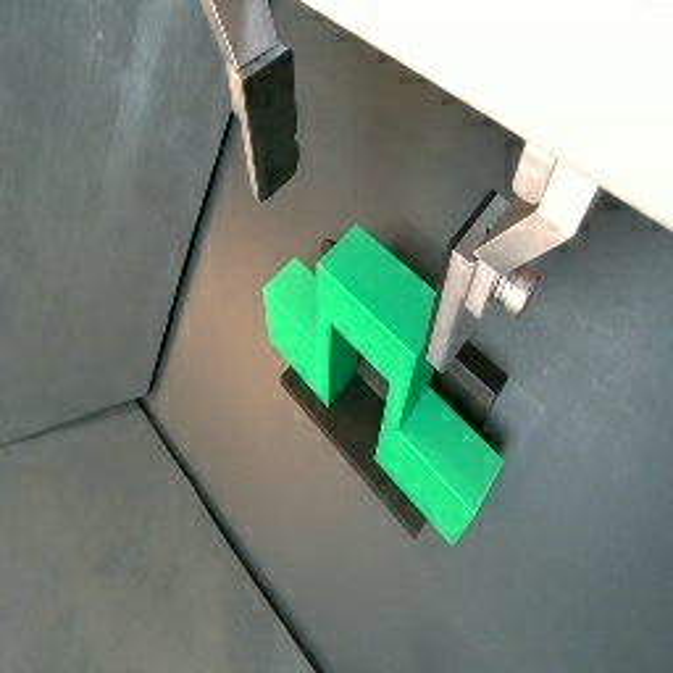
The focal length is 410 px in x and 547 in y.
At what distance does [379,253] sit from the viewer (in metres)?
0.207

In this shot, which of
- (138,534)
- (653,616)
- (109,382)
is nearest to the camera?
(653,616)

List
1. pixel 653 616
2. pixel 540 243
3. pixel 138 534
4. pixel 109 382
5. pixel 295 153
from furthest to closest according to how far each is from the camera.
pixel 109 382
pixel 138 534
pixel 653 616
pixel 295 153
pixel 540 243

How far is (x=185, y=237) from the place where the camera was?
37.0 cm

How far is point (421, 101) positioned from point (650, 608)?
25.5 cm

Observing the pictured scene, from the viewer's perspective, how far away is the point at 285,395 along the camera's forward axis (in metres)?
0.336

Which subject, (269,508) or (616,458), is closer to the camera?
(616,458)

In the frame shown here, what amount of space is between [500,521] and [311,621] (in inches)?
6.75

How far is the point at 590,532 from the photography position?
23.0 cm

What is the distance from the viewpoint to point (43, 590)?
0.358 metres

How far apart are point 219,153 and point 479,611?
333mm

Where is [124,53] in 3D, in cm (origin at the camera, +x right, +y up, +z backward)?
(-15.8, 16.4, -31.5)

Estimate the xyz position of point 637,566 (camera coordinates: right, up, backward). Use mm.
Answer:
(167, -94, -220)

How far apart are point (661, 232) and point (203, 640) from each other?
38.0 centimetres

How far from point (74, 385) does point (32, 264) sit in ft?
0.314

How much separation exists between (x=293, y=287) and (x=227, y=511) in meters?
0.196

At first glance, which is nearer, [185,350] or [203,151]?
[203,151]

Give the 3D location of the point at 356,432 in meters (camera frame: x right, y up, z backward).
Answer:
(0.018, -0.048, -0.272)

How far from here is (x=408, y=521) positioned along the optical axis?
24.7cm

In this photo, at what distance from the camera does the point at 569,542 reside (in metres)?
0.236

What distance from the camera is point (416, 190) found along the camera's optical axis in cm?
27.1

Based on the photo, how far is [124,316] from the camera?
0.387 m

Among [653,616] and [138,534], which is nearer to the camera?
[653,616]
